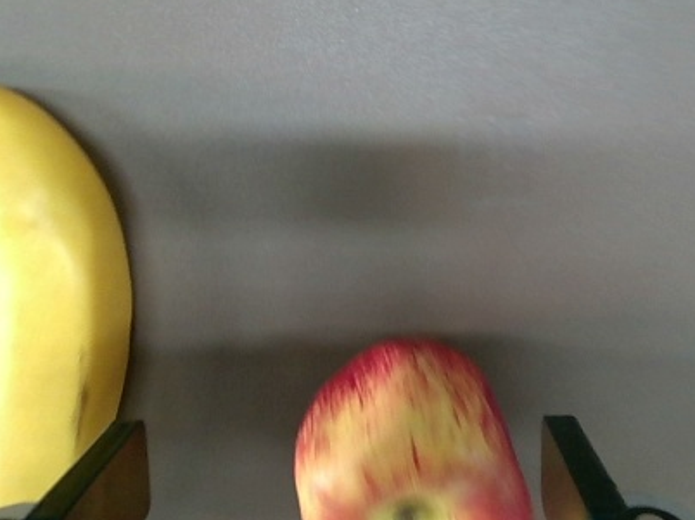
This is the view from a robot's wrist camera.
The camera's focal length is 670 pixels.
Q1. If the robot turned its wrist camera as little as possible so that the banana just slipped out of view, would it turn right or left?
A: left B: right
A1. B

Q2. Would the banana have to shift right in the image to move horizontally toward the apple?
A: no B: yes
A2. B

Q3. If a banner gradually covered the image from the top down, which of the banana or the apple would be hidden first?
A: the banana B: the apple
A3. A

